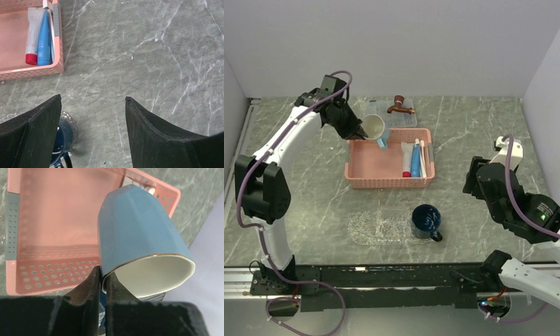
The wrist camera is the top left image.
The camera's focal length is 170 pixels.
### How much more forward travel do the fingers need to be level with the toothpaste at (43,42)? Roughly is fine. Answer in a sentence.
Along the gripper's pointing direction, the toothpaste at (43,42) lies ahead of the fingertips by 0.25 m.

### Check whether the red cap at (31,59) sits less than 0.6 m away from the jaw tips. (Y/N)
Y

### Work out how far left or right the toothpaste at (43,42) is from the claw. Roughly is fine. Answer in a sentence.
For the fingers to line up with the toothpaste at (43,42), the hand should shift 0.13 m left.

